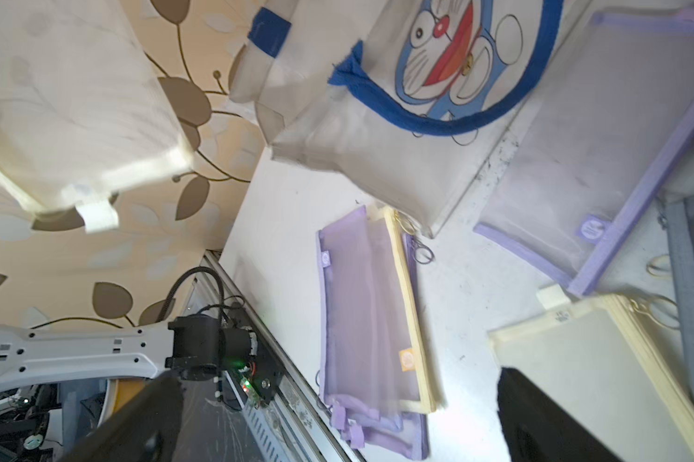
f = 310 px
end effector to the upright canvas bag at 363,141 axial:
21.0 centimeters
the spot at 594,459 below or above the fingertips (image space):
below
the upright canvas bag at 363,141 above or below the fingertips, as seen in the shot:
above
